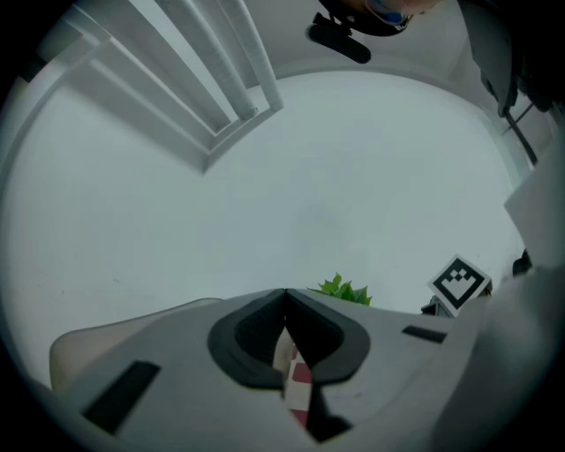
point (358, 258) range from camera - 435 millimeters
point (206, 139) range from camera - 694 millimeters
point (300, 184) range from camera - 534 millimeters
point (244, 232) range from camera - 564 millimeters
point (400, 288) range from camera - 373 millimeters
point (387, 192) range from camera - 437 millimeters
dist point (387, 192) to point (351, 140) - 277 millimeters
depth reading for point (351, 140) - 502 millimeters
